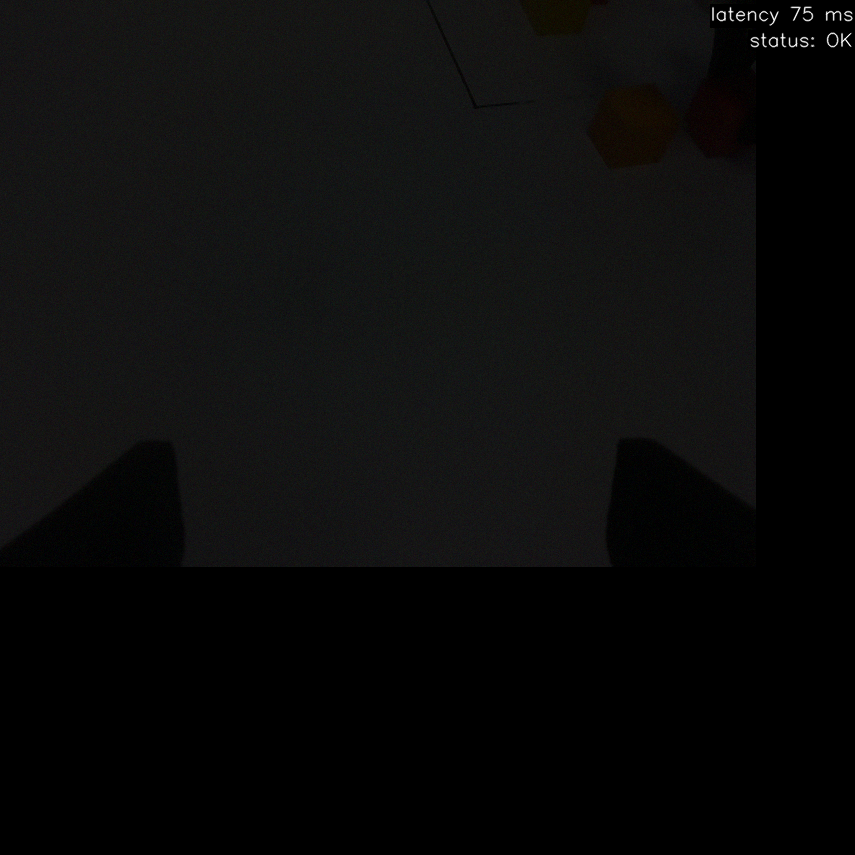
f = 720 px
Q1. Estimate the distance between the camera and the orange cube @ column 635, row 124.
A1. around 19.0 inches

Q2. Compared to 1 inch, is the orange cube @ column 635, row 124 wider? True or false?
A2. true

